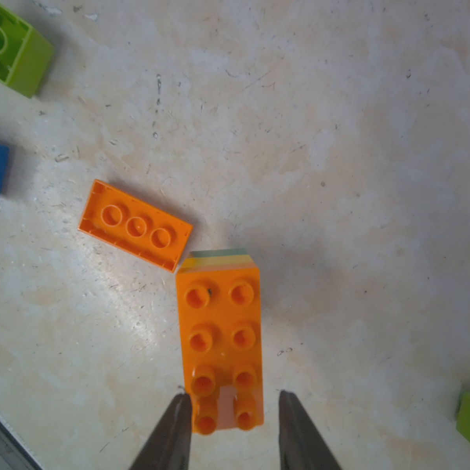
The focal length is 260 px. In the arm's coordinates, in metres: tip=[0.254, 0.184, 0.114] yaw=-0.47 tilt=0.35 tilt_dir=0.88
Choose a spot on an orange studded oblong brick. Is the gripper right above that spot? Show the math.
Orange studded oblong brick: at (220, 345)
Where the gripper would land: (235, 374)
Error right in the picture ≈ -0.007 m
Error up in the picture ≈ 0.012 m
Picture right, in the arm's axes = (cos(yaw), sin(yaw)) = (cos(-0.47), sin(-0.47)) = (0.892, -0.453)
Picture up, in the arm's axes = (-sin(yaw), cos(yaw)) = (0.453, 0.892)
Move = error right · picture right + error up · picture up = -0.007 · (0.892, -0.453) + 0.012 · (0.453, 0.892) = (-0.001, 0.014) m
New position = tip + move = (0.254, 0.184) + (-0.001, 0.014) = (0.253, 0.198) m
Length of the move = √((-0.001)² + 0.014²) = 0.014 m
Lined up (within 0.02 m)? 0.014 < 0.02, so yes
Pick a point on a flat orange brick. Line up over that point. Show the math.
Flat orange brick: at (135, 226)
Where the gripper would land: (235, 374)
Error right in the picture ≈ -0.062 m
Error up in the picture ≈ 0.055 m
Picture right, in the arm's axes = (cos(yaw), sin(yaw)) = (cos(-0.47), sin(-0.47)) = (0.892, -0.453)
Picture up, in the arm's axes = (-sin(yaw), cos(yaw)) = (0.453, 0.892)
Move = error right · picture right + error up · picture up = -0.062 · (0.892, -0.453) + 0.055 · (0.453, 0.892) = (-0.030, 0.077) m
New position = tip + move = (0.254, 0.184) + (-0.030, 0.077) = (0.224, 0.261) m
Length of the move = √((-0.030)² + 0.077²) = 0.083 m
Lined up before the move (within 0.02 m)? 0.083 ≥ 0.02, so no
